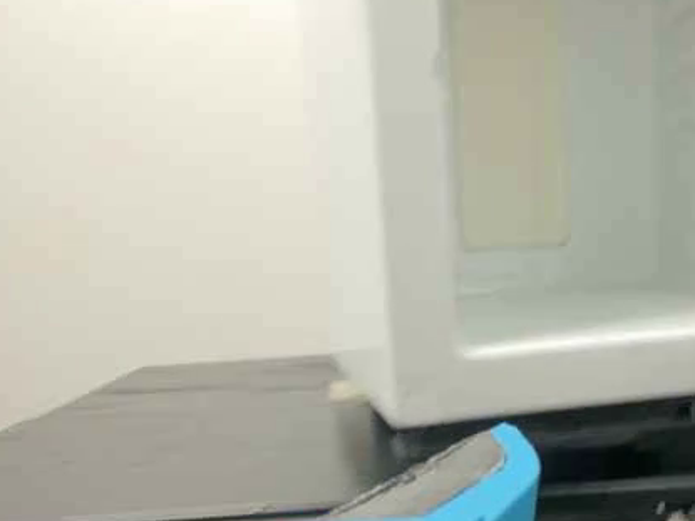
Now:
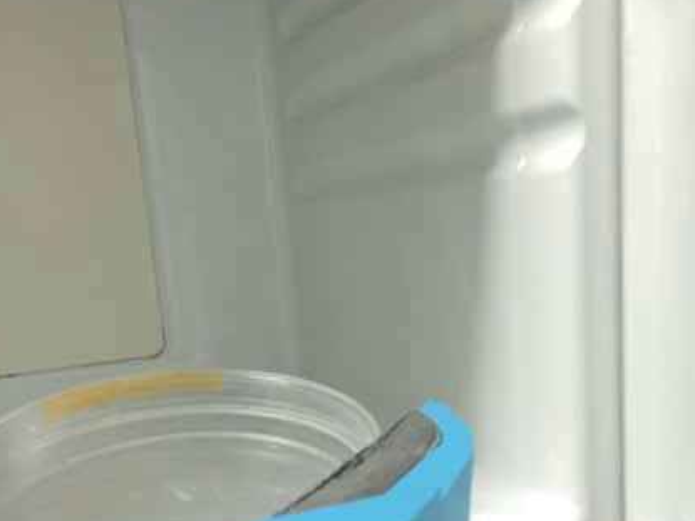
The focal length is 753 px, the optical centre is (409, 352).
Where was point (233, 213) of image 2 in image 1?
[628, 142]
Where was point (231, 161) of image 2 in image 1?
[631, 106]
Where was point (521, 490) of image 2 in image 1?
out of view
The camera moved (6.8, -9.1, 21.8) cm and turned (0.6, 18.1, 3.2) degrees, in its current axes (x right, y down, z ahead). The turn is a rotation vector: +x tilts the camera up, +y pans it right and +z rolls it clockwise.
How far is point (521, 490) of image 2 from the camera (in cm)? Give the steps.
In image 1: out of view, so can't triangulate
Depth by eye ≈ 29.0 cm
